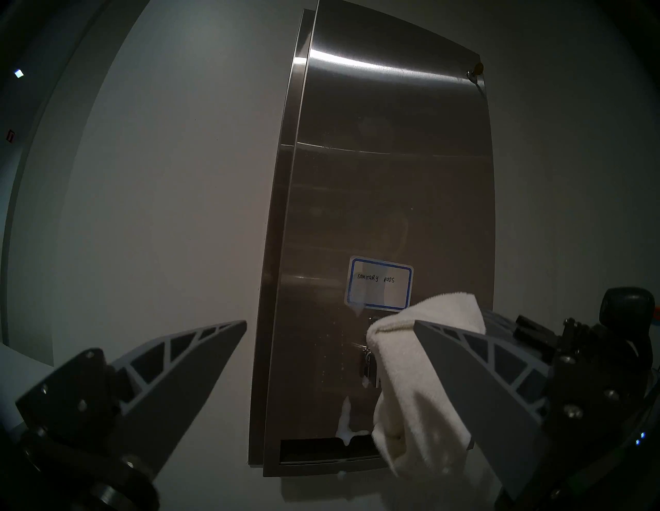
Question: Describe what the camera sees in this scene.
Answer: A tall, shiny metal dispenser is mounted on a plain, pale wall, with a small label on its front. A white cloth is held up against its lower part by the right side of a gripper, whose two grey pointed fingers reach in from the sides. The lighting is dim, and there are whitish marks on the metal.

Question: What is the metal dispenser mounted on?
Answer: The wall

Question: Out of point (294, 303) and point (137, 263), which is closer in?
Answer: point (294, 303)

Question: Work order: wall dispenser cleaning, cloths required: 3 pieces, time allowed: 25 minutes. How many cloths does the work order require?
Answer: The work order requires 3 pieces.

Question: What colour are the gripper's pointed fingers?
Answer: Grey

